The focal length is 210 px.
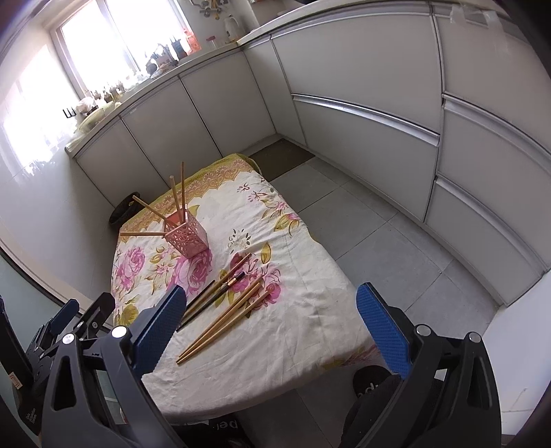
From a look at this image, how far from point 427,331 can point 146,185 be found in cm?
143.9

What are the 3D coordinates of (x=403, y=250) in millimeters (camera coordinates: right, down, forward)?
(463, 79, 643)

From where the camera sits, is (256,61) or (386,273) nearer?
(386,273)

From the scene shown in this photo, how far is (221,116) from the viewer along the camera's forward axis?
114.1 centimetres

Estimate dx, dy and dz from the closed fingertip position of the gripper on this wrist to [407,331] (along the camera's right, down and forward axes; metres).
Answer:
(0.054, 0.006, -0.063)

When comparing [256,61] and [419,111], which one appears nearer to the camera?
[419,111]

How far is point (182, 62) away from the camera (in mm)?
1145

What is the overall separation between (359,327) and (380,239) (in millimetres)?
513

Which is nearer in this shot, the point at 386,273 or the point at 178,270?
the point at 178,270

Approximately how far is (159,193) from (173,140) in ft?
1.201

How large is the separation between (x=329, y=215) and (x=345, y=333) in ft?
2.064

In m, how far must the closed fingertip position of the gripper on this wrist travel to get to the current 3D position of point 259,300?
0.258

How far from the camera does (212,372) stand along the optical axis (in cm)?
30.2

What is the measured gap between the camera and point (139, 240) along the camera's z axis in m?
0.648

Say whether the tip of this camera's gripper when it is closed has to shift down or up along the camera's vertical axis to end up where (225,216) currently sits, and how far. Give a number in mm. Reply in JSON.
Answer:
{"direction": "up", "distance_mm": 67}

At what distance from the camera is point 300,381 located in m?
0.265

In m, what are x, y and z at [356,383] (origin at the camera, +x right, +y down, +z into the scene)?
(0.238, 0.434, 0.440)

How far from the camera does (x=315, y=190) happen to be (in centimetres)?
98.7

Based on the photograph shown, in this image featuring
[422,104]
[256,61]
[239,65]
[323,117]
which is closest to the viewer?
[422,104]

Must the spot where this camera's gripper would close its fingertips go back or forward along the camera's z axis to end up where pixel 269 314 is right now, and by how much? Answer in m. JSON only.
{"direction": "forward", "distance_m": 0.220}

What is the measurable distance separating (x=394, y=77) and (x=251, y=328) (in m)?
0.644

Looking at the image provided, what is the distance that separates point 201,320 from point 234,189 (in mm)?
398

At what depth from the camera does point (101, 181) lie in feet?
3.253

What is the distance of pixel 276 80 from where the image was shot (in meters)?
0.881

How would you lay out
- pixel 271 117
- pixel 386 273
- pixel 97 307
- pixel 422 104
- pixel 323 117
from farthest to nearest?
pixel 271 117, pixel 323 117, pixel 386 273, pixel 422 104, pixel 97 307

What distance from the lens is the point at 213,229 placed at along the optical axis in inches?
21.86

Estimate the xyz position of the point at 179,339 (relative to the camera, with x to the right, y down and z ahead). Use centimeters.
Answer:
(-19.2, 23.0, 36.7)
